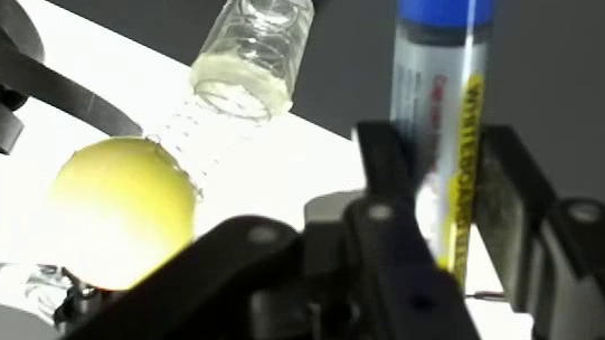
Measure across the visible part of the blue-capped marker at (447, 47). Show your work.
Actual size ~ 1.7 cm
Edge pixels: (396, 42), (487, 51)
Size in pixels = sqrt((487 - 396)**2 + (51 - 42)**2) = 91 px
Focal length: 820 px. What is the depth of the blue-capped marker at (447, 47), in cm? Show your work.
Distance from the camera = focal length * actual size / size in pixels = 820 * 1.7 / 91 = 15.3 cm
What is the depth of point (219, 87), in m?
0.434
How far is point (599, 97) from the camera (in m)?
0.471
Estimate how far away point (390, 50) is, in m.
0.489
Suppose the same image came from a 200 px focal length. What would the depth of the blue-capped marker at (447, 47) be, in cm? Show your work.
Distance from the camera = focal length * actual size / size in pixels = 200 * 1.7 / 91 = 3.7 cm
